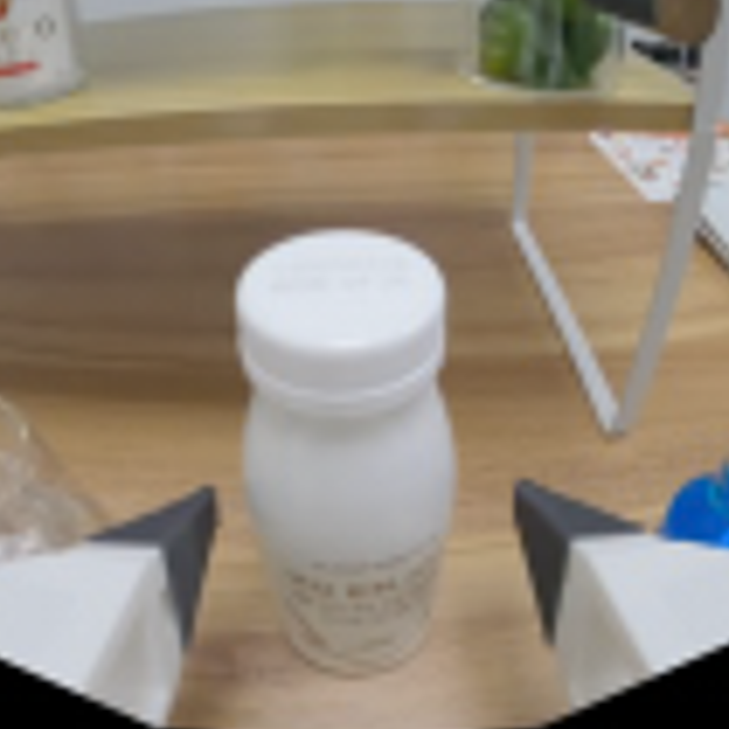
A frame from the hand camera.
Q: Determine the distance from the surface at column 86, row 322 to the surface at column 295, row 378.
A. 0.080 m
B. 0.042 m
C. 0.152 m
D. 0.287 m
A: D
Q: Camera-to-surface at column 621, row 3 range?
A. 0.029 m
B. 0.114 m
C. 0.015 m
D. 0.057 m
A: B
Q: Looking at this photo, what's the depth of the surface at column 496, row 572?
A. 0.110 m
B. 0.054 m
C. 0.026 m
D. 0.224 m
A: D
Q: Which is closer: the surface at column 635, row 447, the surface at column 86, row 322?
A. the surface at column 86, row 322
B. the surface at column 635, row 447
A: B
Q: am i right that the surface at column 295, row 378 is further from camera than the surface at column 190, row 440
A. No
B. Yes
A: A
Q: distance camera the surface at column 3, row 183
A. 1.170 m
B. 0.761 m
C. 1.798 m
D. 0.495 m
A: D
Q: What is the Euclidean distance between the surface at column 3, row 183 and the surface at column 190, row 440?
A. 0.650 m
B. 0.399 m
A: B
